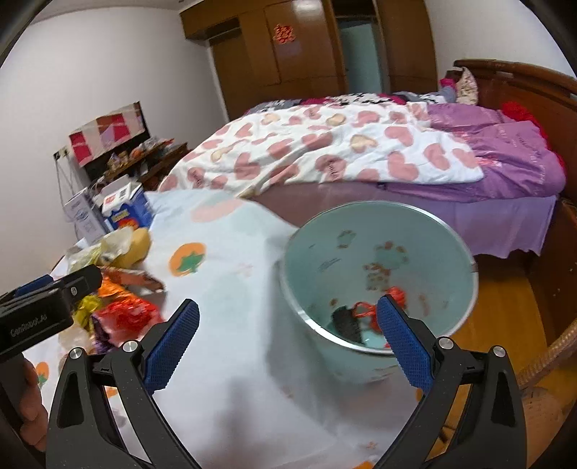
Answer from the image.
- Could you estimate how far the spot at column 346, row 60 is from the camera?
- About 2801 millimeters
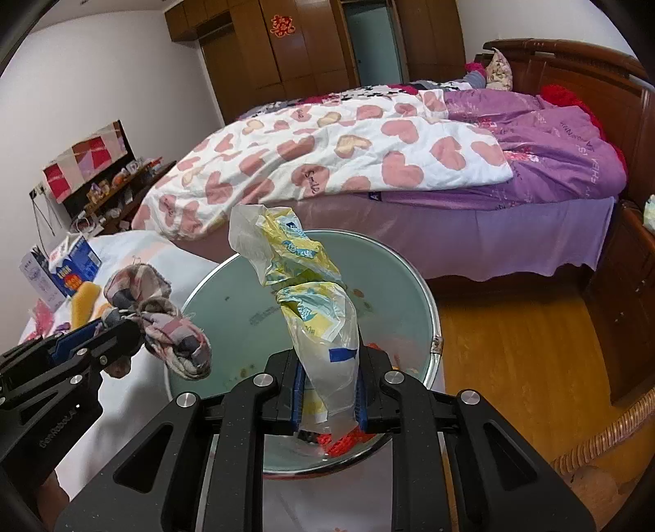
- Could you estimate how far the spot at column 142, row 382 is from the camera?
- About 148 millimeters
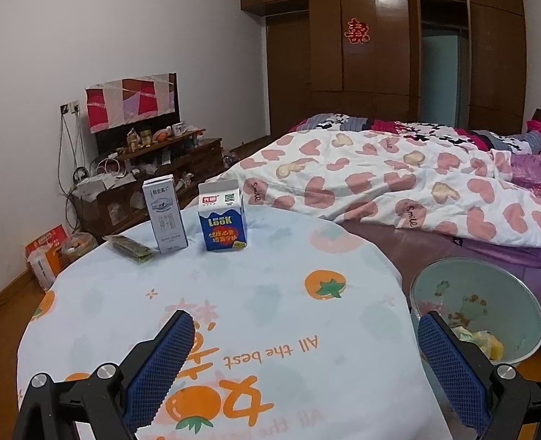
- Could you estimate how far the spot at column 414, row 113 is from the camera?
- About 2762 millimeters
